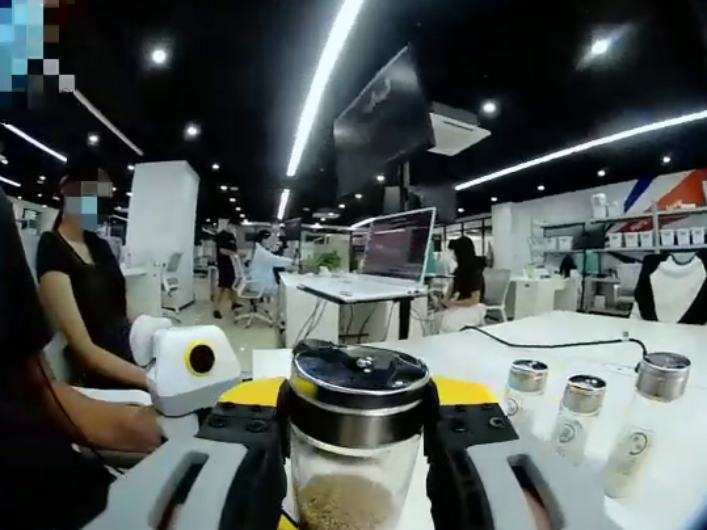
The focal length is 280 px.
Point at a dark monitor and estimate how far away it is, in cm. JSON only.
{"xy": [400, 236], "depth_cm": 88.1}
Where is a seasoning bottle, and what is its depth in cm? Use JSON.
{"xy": [527, 374], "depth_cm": 22.0}
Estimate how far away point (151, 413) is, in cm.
13.5
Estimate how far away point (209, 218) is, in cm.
579.7
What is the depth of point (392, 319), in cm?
217.7
